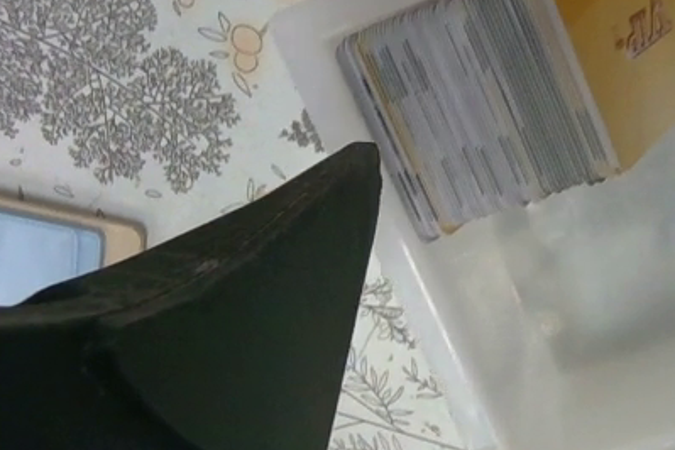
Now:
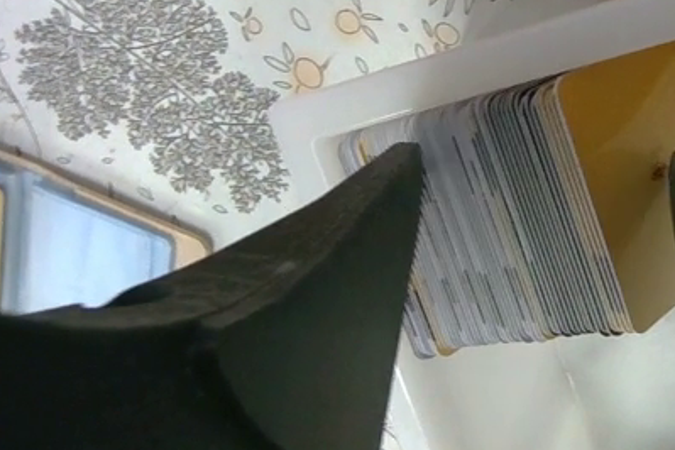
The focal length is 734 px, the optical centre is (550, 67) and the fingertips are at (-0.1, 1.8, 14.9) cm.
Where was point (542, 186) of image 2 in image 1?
[529, 59]
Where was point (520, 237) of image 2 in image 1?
[511, 108]
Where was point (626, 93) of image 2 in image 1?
out of view
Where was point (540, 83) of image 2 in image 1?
out of view
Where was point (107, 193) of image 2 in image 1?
[17, 197]
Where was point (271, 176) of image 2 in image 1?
[210, 150]
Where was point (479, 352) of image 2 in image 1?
[477, 227]
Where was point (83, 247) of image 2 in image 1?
out of view
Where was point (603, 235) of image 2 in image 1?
[588, 92]
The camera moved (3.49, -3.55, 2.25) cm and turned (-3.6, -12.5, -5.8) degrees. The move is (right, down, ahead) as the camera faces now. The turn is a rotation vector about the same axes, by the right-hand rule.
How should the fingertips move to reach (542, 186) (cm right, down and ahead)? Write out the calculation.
Match in image 1: (529, 59)
Lens distortion: small
Corrected for the turn = (529, 59) rotated by (3.6, 12.5, 5.8) degrees = (694, 18)
Shift in y = 18 - 186 = -168 px
Pixels from centre = 18 - 67 = -49 px
Depth = (focal length * move down - pixels from centre * move ahead) / shift = (734 * (-3.55) - (-49) * 2.25) / (-168) = (-2605.7 - (-110.25)) / (-168) = -2495.45 / (-168) = 14.9 cm
Right of the camera = (x - centre x) * depth / focal length = (542 - 550) * 14.9 / 734 = -0.2 cm
Down from the camera = (y - centre y) * depth / focal length = (186 - 67) * 14.9 / 734 = 2.4 cm
From the fingertips = (right, down, depth) - fingertips = (-0.2, 2.4, 14.9) - (-0.1, 1.8, 14.9) = (-0.1, 0.6, 0.0) cm
Between the fingers? yes
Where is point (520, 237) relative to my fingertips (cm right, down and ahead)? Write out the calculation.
Match in image 1: (511, 108)
Lens distortion: small
Corrected for the turn = (511, 108) rotated by (3.6, 12.5, 5.8) degrees = (670, 66)
Shift in y = 66 - 237 = -171 px
Pixels from centre = 66 - 67 = -1 px
Depth = (focal length * move down - pixels from centre * move ahead) / shift = (734 * (-3.55) - (-1) * 2.25) / (-171) = (-2605.7 - (-2.25)) / (-171) = -2603.45 / (-171) = 15.2 cm
Right of the camera = (x - centre x) * depth / focal length = (520 - 550) * 15.2 / 734 = -0.6 cm
Down from the camera = (y - centre y) * depth / focal length = (237 - 67) * 15.2 / 734 = 3.5 cm
From the fingertips = (right, down, depth) - fingertips = (-0.6, 3.5, 15.2) - (-0.1, 1.8, 14.9) = (-0.5, 1.7, 0.3) cm
Between the fingers? maybe
